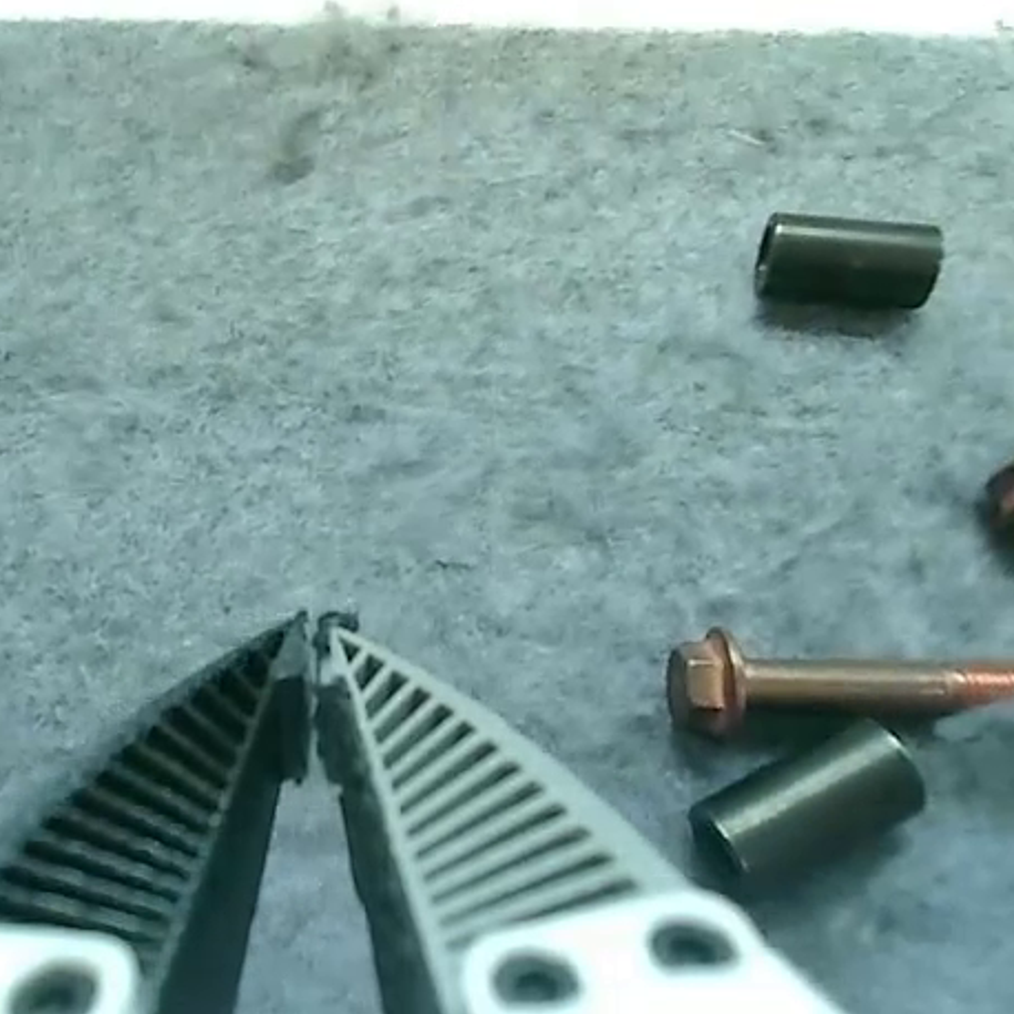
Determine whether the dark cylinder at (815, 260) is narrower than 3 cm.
Yep.
